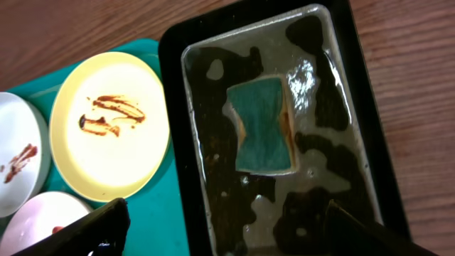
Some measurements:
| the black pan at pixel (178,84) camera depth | 27 cm |
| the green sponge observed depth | 22 cm |
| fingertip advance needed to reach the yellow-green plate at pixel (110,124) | 21 cm |
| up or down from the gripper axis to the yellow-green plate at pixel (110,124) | down |
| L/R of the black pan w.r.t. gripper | left |
